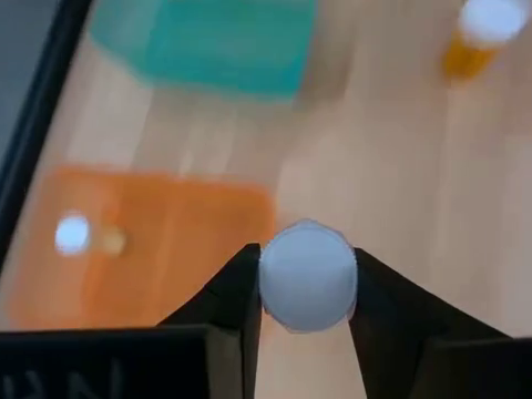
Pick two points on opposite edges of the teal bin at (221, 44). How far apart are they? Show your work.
True size ≈ 17.8 cm
Opposite edges: (103, 48), (308, 48)
Size in the image = 308 - 103 = 205 px
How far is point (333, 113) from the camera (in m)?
0.325
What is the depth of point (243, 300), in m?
0.072
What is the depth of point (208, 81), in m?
0.327
